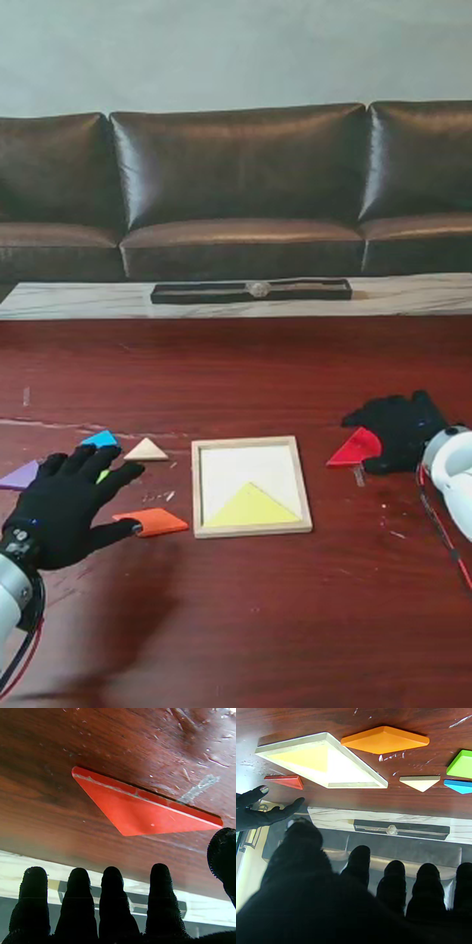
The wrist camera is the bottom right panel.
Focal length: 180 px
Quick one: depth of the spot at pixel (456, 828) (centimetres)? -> That's 52.2 centimetres.
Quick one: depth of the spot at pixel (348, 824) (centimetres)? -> That's 74.2 centimetres.
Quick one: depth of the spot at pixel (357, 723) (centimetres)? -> That's 18.1 centimetres.
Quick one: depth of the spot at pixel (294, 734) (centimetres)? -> That's 22.7 centimetres.
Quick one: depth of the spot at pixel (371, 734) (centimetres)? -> That's 18.2 centimetres.
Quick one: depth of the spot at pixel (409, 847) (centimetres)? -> That's 61.8 centimetres.
